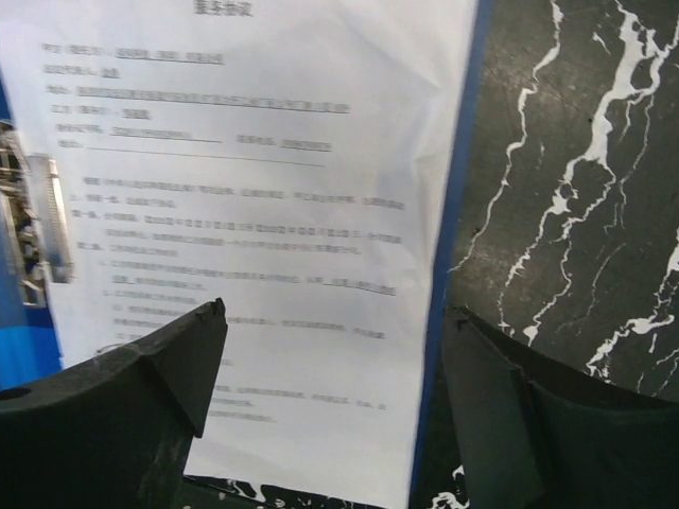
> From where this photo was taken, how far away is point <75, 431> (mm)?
69 mm.
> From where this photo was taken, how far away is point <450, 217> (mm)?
228 mm.
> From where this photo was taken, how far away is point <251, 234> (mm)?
243 mm.
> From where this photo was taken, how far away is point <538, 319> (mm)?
239 mm.
